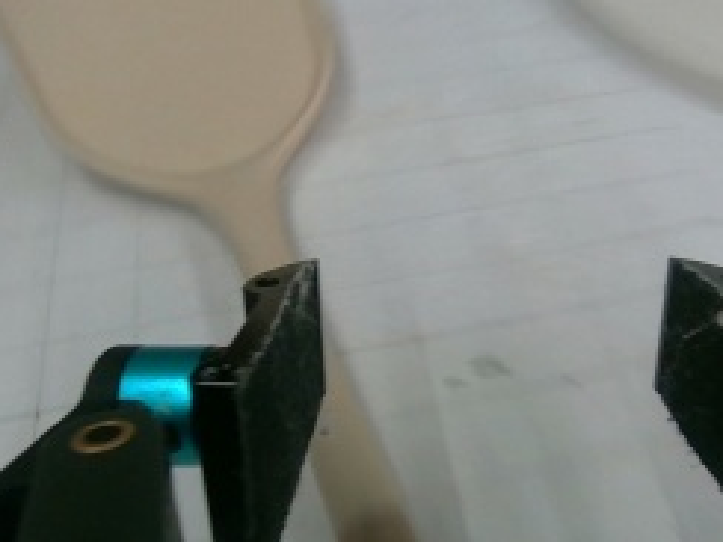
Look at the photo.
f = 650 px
Going by depth from the camera, is the spot at pixel (208, 383) the nearer one relative to the spot at pixel (28, 339)?
Answer:
Yes
Estimate how far from the lens the spot at pixel (611, 342) is. Give it in cm. Reply in plain English.
Answer:
Judging by eye, the spot at pixel (611, 342) is 16.0 centimeters from the camera.
What's the distance from my viewpoint to the spot at pixel (517, 229) in cm? Reply in plain English.
Answer:
The distance between the camera and the spot at pixel (517, 229) comes out to 18.3 centimeters.
